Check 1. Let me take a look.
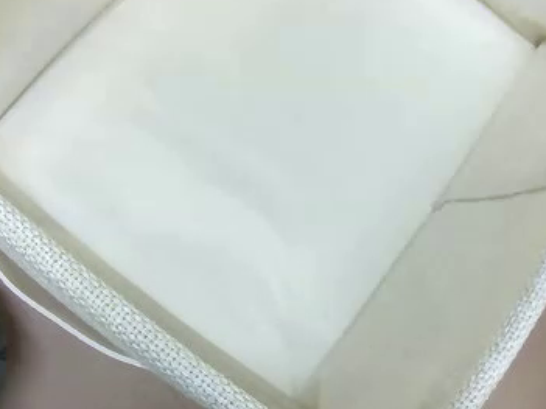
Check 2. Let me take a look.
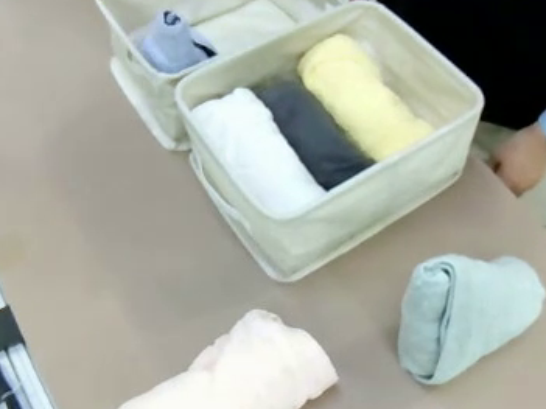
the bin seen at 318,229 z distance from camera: 22 inches
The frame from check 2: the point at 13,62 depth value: 33 inches
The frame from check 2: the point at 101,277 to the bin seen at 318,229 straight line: 10 inches
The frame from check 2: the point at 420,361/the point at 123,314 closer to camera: the point at 420,361
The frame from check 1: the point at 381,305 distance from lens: 9 inches
